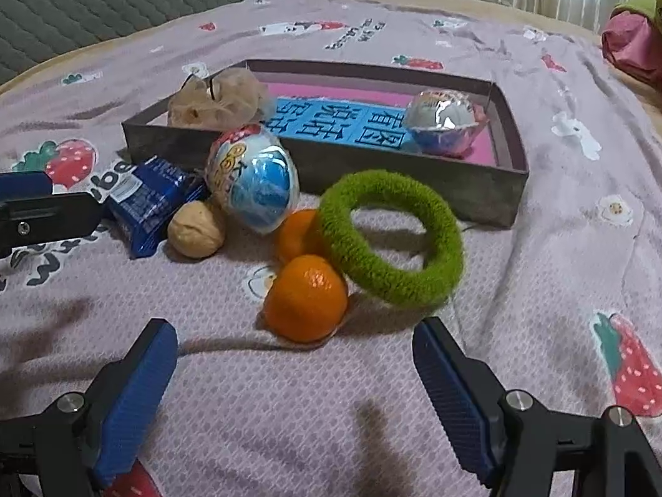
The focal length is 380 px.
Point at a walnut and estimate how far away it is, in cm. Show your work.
Pixel: (194, 230)
Endpoints: (197, 200), (197, 259)
Size in the image = 259 − 200 = 59 px
True size ≈ 3.4 cm
Depth = focal length × true size / size in the image = 380 × 3.4 / 59 = 21.9 cm
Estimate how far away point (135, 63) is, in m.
0.549
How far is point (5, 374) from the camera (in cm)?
14.7
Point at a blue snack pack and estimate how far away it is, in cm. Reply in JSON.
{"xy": [152, 199], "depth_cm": 22.0}
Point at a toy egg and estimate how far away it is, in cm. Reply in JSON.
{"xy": [254, 181], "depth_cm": 19.4}
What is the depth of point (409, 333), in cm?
16.5
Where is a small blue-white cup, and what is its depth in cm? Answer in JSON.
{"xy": [445, 118], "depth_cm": 23.4}
